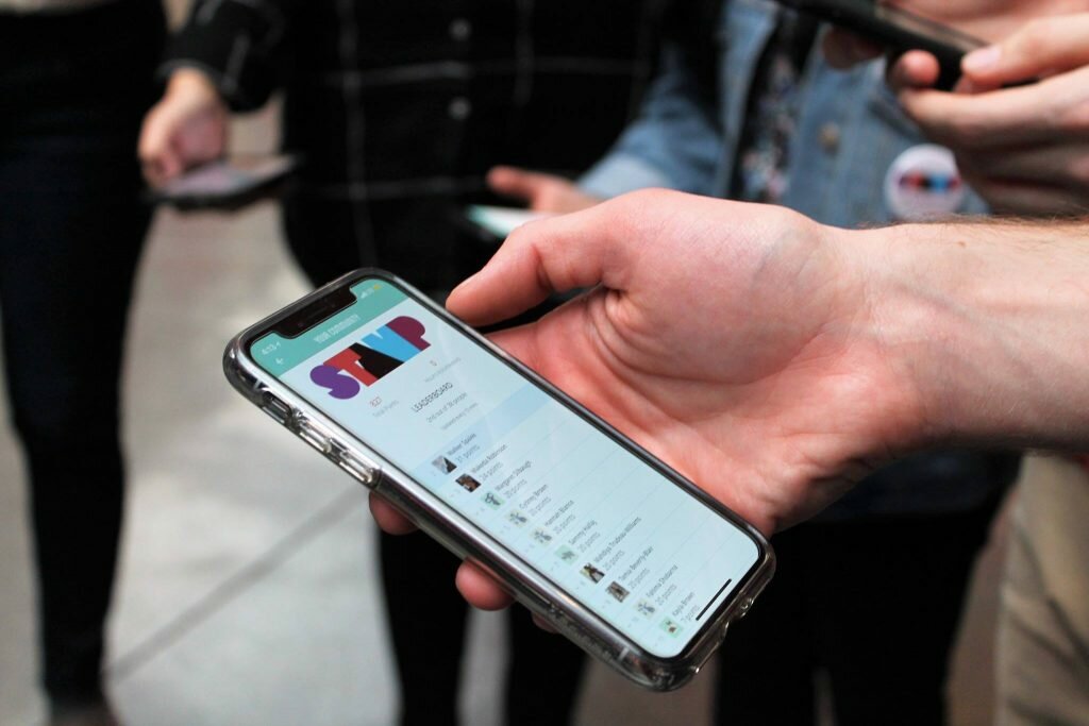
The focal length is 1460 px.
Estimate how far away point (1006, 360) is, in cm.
62.4
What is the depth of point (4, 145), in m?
0.988
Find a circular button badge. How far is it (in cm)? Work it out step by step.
Location: (923, 184)
Edge pixels: (889, 206), (955, 165)
Size in the image = √((955 - 889)² + (206 - 165)²) = 78 px
Real size ≈ 4.3 cm
Distance from the camera = focal length × real size / size in the image = 1460 × 4.3 / 78 = 80.5 cm
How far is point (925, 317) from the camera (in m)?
0.636
